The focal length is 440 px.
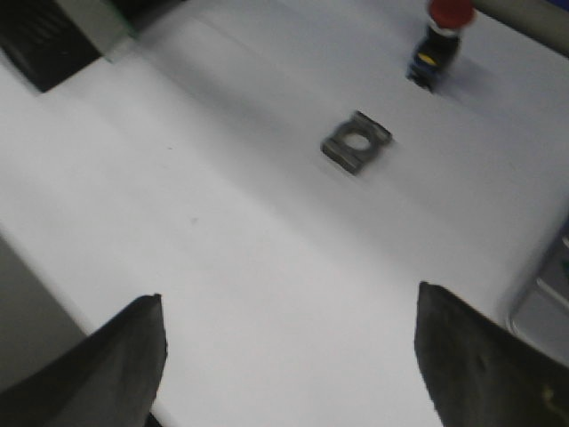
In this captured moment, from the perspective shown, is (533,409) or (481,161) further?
(481,161)

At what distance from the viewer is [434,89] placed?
0.421 meters

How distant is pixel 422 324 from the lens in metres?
0.111

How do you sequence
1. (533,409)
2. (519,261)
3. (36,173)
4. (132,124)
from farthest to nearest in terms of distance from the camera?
(132,124)
(36,173)
(519,261)
(533,409)

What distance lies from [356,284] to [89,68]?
0.324 meters

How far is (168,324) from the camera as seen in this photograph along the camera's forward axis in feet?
1.030

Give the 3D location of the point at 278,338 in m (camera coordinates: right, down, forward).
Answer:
(-0.002, 0.096, 0.311)

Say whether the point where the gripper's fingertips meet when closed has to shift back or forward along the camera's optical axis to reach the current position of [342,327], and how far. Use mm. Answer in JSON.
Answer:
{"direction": "forward", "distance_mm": 199}

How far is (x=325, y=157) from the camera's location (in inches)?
15.15

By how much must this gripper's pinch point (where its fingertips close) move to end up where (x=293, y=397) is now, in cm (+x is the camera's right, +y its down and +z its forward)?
(0.5, 9.7, 17.7)

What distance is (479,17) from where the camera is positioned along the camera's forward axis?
0.469 m

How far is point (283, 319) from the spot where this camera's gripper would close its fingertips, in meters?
0.207

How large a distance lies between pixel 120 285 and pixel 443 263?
246 mm

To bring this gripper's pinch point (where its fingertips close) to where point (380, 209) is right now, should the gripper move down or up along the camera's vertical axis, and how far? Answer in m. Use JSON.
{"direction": "up", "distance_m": 0.027}

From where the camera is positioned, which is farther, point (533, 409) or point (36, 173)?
point (36, 173)

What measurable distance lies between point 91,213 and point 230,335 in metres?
0.152

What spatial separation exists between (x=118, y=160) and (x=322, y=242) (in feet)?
0.618

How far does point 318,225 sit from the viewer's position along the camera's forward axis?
1.160ft

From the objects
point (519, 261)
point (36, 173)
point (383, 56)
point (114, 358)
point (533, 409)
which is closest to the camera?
point (533, 409)

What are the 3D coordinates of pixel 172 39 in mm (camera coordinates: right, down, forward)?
(-111, -167, 450)

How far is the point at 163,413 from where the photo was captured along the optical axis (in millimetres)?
287

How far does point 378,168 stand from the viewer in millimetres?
380

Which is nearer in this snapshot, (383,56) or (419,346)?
(419,346)

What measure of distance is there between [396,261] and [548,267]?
11.6cm

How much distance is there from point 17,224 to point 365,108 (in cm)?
31.2

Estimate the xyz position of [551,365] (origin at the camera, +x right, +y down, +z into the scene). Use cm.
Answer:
(4.7, 2.8, 7.6)

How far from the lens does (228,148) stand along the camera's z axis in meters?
0.387
